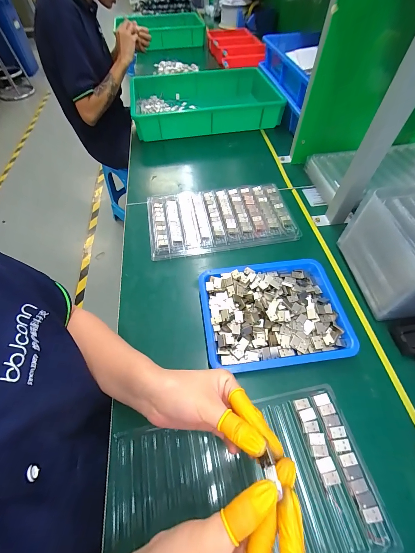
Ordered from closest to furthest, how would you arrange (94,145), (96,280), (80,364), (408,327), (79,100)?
(80,364), (408,327), (79,100), (94,145), (96,280)

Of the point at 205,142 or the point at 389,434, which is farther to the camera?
the point at 205,142

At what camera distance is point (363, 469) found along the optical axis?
28.7 cm

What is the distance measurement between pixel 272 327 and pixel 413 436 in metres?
0.21

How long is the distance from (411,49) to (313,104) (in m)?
0.32

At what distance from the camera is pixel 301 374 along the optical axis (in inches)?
14.36

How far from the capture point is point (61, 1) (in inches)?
29.24

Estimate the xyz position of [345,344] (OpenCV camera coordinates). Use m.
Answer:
(0.206, 0.102, 0.365)

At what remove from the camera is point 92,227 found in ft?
5.44

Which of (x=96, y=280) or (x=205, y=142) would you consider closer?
(x=205, y=142)

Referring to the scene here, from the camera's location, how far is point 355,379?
0.35 metres

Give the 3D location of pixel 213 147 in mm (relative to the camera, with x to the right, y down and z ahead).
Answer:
(17, -395, 752)

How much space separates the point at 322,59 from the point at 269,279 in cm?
44.9

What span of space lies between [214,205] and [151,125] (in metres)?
0.39

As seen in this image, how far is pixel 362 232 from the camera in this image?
43.5 cm

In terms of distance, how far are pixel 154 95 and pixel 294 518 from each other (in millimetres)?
1050

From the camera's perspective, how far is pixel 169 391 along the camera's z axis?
0.739 ft

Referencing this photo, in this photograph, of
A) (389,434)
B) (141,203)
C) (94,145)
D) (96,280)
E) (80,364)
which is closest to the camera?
(80,364)

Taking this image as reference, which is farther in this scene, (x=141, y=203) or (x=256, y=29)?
(x=256, y=29)

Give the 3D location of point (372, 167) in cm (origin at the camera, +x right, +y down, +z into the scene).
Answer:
(28.0, -18.4, 41.6)

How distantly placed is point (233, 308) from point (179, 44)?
59.21 inches

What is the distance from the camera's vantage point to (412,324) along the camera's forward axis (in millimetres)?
384

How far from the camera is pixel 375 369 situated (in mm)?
356
